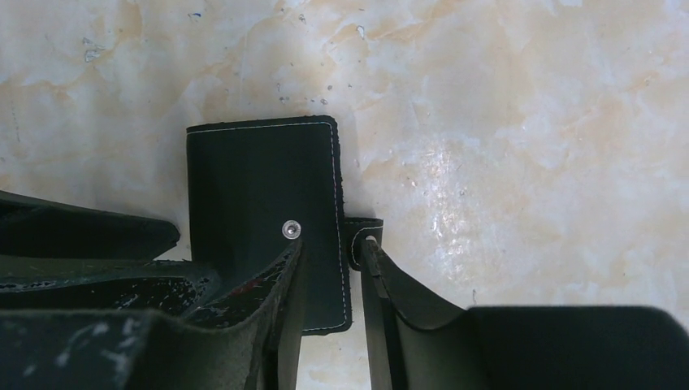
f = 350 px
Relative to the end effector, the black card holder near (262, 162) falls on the left.
